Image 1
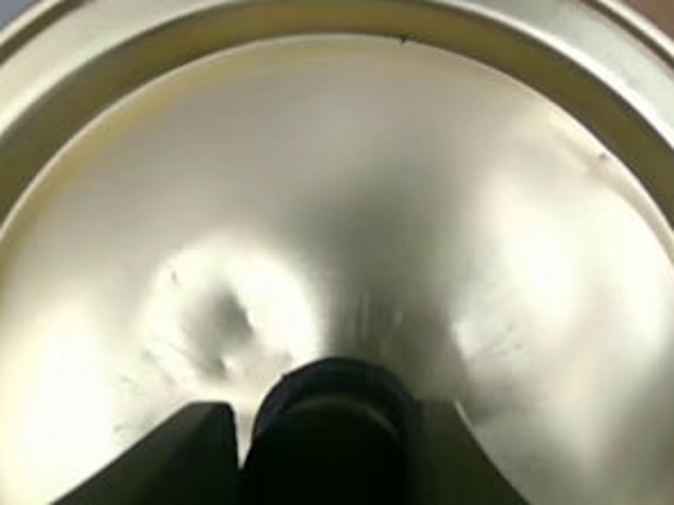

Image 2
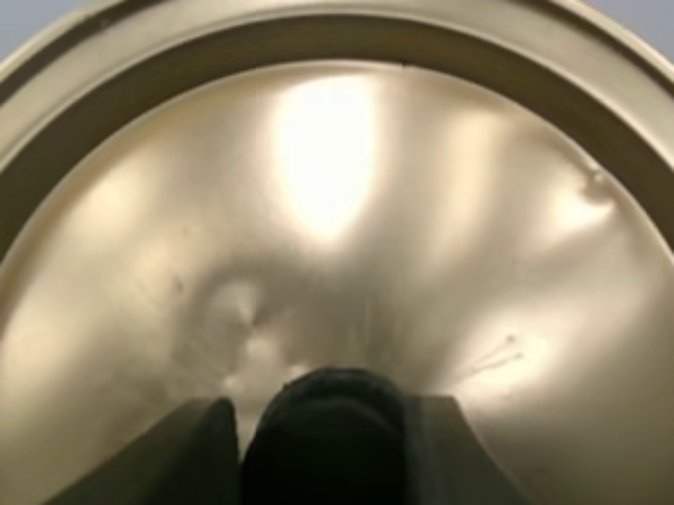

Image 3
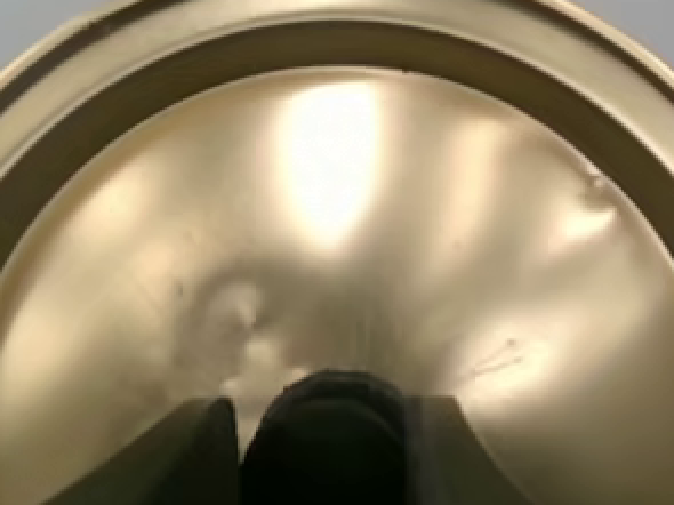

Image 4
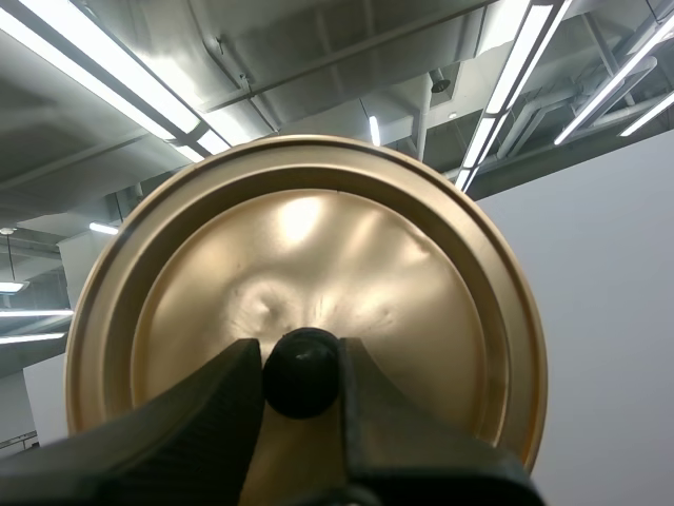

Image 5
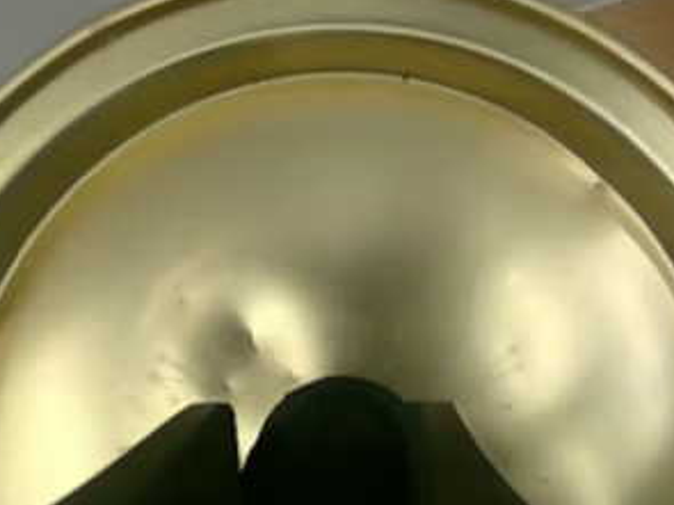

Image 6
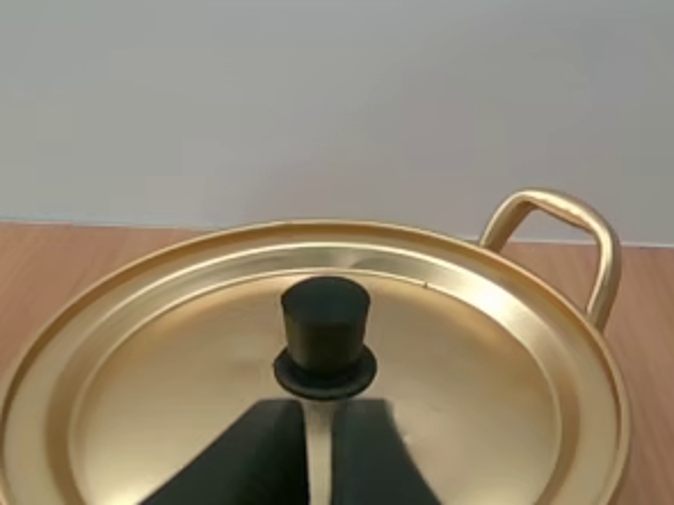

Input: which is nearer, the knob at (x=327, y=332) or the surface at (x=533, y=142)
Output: knob at (x=327, y=332)
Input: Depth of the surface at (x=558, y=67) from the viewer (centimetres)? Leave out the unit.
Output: 39.1
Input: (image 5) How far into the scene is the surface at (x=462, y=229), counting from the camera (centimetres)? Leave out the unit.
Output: 15.6
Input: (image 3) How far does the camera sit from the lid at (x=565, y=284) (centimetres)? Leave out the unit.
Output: 15.2
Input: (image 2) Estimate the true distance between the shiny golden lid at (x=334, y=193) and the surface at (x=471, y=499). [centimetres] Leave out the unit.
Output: 8.1
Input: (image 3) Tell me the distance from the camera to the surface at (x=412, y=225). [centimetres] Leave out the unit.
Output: 15.5
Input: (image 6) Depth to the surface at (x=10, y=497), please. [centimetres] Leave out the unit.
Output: 21.1
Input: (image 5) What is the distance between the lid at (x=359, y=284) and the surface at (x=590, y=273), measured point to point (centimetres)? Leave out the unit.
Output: 4.0
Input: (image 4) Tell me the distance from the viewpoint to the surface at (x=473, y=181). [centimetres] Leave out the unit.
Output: 452.2
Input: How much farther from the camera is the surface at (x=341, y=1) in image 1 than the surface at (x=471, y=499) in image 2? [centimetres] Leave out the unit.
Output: 6.7
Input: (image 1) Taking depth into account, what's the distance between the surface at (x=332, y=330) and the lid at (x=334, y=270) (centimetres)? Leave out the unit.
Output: 1.0
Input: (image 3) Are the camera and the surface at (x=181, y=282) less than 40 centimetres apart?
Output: yes
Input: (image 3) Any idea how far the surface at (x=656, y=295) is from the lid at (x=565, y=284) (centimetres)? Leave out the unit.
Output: 1.6
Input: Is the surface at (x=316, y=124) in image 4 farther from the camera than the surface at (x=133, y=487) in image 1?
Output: yes
